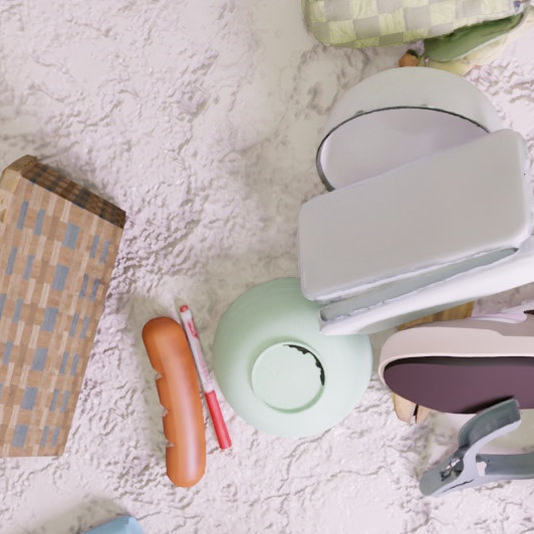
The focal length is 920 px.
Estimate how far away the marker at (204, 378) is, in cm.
86.3
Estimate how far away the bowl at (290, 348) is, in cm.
82.4
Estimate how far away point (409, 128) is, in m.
0.71
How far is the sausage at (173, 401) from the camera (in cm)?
85.5
